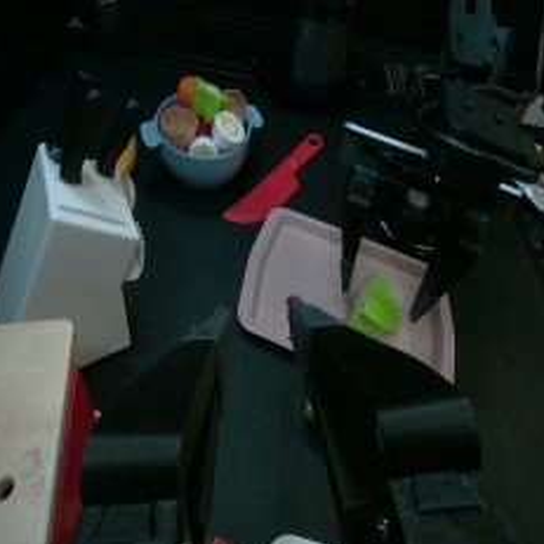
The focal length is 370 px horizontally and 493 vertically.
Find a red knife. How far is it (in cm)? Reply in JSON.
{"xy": [276, 177], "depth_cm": 46.2}
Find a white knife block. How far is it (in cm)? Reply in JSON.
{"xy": [69, 253], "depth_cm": 23.9}
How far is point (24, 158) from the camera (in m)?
0.432
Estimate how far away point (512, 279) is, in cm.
42.2
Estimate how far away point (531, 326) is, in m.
0.390
